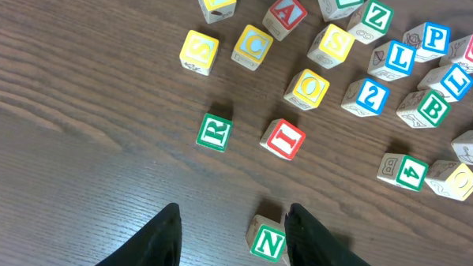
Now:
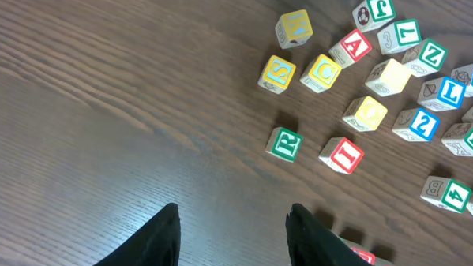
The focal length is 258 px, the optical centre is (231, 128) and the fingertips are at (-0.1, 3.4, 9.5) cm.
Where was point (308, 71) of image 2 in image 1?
[235, 46]
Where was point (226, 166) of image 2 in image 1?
[153, 162]
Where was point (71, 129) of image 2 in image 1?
out of view
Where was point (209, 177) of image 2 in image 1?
[137, 177]
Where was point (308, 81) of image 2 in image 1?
[238, 58]
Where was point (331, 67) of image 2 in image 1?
[261, 39]
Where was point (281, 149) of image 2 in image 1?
[208, 138]
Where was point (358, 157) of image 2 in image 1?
[299, 140]
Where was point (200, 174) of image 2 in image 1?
[127, 175]
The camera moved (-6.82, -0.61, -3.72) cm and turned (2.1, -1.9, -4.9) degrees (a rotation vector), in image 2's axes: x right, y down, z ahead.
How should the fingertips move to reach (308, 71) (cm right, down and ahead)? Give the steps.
Match in image 1: (235, 46)
Lens distortion: small
Without the rotation = (235, 46) rotated by (-2.1, 1.9, 4.9) degrees = (250, 57)
Parallax in x = 250 − 308 = -58 px
Pixels from centre = 250 − 231 = 19 px
Depth = (focal length × move right − pixels from centre × move ahead) / parallax = (258 × (-6.82) − 19 × (-3.72)) / (-58) = (-1759.56 − (-70.68)) / (-58) = -1688.88 / (-58) = 29.1 cm
Right of the camera = (x − centre x) × depth / focal length = (308 − 231) × 29.1 / 258 = 8.7 cm
Down from the camera = (y − centre y) × depth / focal length = (71 − 128) × 29.1 / 258 = -6.4 cm
Offset = (right, down, depth) − fingertips = (8.7, -6.4, 29.1) − (-0.1, 3.4, 9.5) = (8.8, -9.8, 19.6) cm
Would the fingertips close on that exact spot? no
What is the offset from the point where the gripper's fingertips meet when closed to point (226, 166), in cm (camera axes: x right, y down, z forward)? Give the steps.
Match in image 1: (153, 162)
Lens distortion: small
Without the rotation = (153, 162) rotated by (-2.1, 1.9, 4.9) degrees = (159, 165)
Parallax in x = 159 − 226 = -67 px
Pixels from centre = 159 − 231 = -72 px
Depth = (focal length × move right − pixels from centre × move ahead) / parallax = (258 × (-6.82) − (-72) × (-3.72)) / (-67) = (-1759.56 − 267.84) / (-67) = -2027.4 / (-67) = 30.3 cm
Right of the camera = (x − centre x) × depth / focal length = (226 − 231) × 30.3 / 258 = -0.6 cm
Down from the camera = (y − centre y) × depth / focal length = (166 − 128) × 30.3 / 258 = 4.5 cm
Offset = (right, down, depth) − fingertips = (-0.6, 4.5, 30.3) − (-0.1, 3.4, 9.5) = (-0.5, 1.1, 20.8) cm
Would the fingertips close on that exact spot? no
